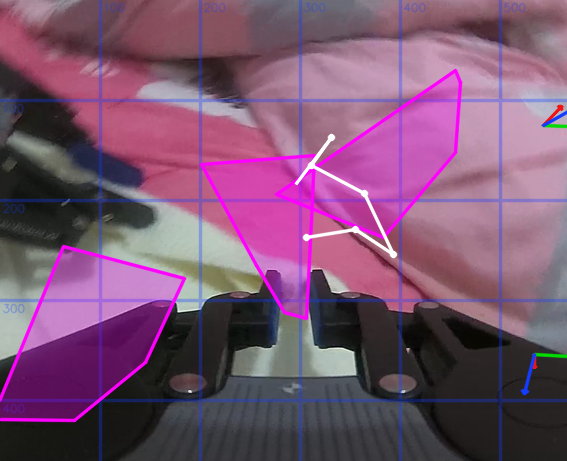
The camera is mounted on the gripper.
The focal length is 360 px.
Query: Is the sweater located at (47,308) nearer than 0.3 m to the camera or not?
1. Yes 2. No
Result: 1
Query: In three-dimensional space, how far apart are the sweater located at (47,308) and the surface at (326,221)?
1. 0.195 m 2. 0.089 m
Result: 1
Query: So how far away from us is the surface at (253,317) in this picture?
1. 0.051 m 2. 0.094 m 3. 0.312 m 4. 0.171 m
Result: 2
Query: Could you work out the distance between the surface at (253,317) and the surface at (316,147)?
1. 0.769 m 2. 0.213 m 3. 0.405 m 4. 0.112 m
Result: 2
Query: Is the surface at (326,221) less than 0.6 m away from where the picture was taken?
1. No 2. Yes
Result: 2
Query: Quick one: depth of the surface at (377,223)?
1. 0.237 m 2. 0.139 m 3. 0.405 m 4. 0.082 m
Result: 1
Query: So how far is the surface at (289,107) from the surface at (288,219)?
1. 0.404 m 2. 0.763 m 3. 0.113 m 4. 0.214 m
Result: 3
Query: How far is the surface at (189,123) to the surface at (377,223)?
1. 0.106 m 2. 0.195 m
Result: 2
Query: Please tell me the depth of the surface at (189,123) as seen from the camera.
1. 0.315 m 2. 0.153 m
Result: 1
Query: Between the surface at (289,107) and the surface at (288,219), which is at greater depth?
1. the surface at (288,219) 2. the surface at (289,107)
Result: 2
